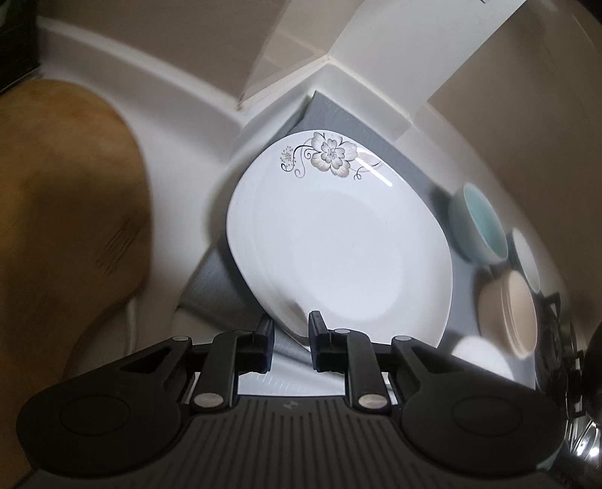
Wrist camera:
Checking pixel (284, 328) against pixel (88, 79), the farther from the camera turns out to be pixel (88, 79).
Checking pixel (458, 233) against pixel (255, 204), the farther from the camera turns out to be pixel (458, 233).
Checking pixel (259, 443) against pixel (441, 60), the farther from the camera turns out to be pixel (441, 60).
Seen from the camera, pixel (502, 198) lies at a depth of 49.1 cm.
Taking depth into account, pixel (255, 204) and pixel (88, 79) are 21.8 cm apart.
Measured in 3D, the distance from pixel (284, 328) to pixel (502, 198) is 60.3 cm.
